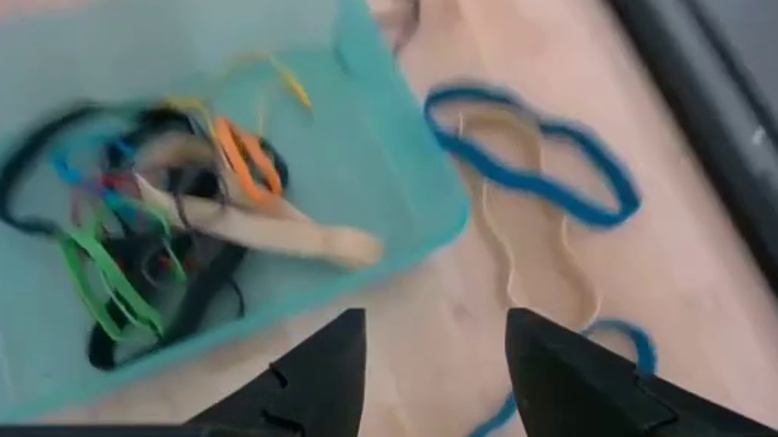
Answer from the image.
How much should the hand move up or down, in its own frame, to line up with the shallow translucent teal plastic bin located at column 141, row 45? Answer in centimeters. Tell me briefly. The gripper should go 6.8 cm up.
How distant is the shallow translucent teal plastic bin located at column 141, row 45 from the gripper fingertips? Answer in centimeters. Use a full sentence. The Euclidean distance from the gripper fingertips to the shallow translucent teal plastic bin located at column 141, row 45 is 30.5 cm.
